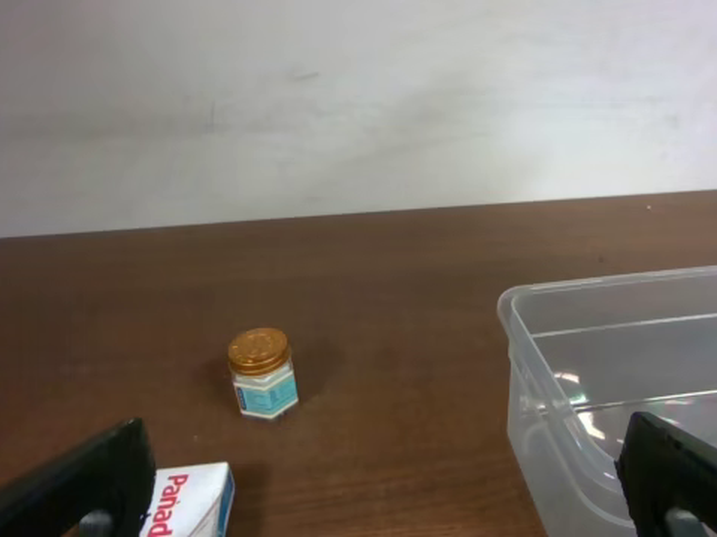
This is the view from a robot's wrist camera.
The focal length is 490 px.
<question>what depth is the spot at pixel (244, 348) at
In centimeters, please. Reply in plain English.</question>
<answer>Relative to the camera, the spot at pixel (244, 348) sits at a depth of 31.8 centimeters.</answer>
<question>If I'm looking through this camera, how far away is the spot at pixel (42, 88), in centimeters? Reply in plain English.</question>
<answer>The spot at pixel (42, 88) appears at a camera distance of 55.4 centimeters.</answer>
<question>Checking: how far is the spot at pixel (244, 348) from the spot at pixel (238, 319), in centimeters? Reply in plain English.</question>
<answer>From the spot at pixel (244, 348) to the spot at pixel (238, 319) it is 12.3 centimeters.</answer>
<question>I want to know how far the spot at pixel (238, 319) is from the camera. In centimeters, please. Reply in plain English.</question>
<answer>The spot at pixel (238, 319) is at a depth of 43.6 centimeters.</answer>
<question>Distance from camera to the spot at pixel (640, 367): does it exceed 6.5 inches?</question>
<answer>Yes.</answer>
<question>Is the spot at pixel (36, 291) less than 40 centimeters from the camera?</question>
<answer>No.</answer>
